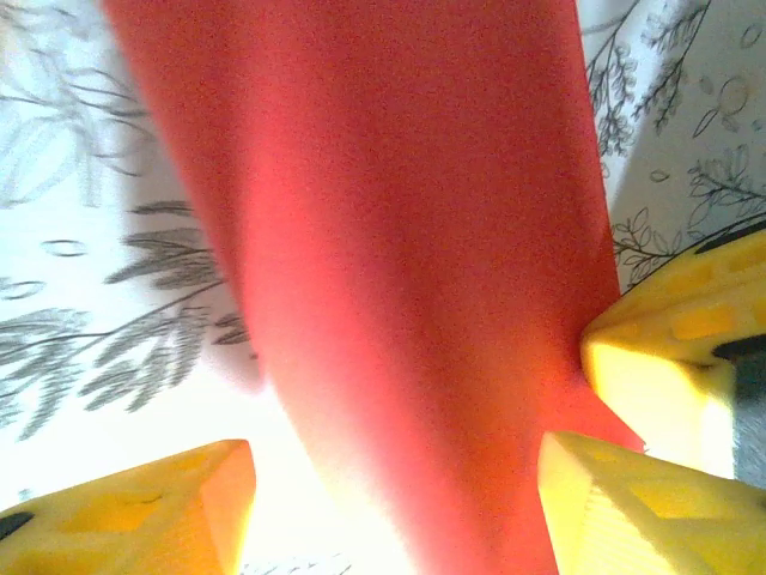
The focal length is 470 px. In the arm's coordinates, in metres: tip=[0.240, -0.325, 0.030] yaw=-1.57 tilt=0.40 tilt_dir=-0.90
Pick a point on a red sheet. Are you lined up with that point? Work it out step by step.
Red sheet: at (387, 161)
Spot straight below the gripper: (375, 424)
Gap right in the image ~ 0.004 m
Gap up in the image ~ 0.059 m
Image right, in the arm's axes = (cos(yaw), sin(yaw)) = (cos(-1.57), sin(-1.57)) = (0.001, -1.000)
Image up, in the arm's axes = (-sin(yaw), cos(yaw)) = (1.000, 0.001)
Move = gap right * image right + gap up * image up = 0.004 * (0.001, -1.000) + 0.059 * (1.000, 0.001) = (0.059, -0.004) m
Target = tip + move = (0.240, -0.325) + (0.059, -0.004) = (0.299, -0.329) m
Length of the move = sqrt(0.059**2 + (-0.004)**2) = 0.059 m
Lined up (within 0.02 m)? 0.059 >= 0.02, so no
